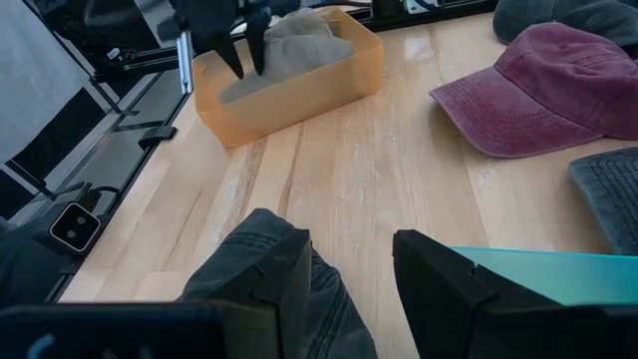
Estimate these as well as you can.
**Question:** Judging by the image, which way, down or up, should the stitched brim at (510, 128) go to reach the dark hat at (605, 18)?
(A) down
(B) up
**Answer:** B

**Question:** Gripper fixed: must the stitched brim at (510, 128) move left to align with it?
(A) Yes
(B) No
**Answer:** A

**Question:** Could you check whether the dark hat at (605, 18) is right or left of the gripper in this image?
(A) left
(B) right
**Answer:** B

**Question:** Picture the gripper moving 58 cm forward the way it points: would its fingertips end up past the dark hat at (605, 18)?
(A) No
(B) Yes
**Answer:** B

